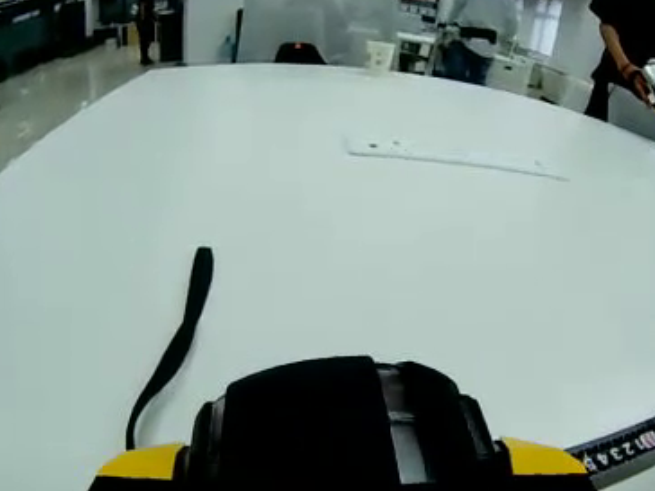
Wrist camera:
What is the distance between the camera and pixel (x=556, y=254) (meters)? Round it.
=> around 0.29 meters
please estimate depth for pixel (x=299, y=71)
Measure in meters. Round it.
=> around 0.85 meters
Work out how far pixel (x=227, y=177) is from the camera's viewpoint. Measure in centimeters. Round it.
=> around 35 centimeters
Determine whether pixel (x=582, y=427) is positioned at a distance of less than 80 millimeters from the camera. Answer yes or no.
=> no
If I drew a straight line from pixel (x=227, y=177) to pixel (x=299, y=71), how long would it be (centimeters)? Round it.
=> around 61 centimeters
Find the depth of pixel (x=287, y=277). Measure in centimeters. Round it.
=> around 24 centimeters
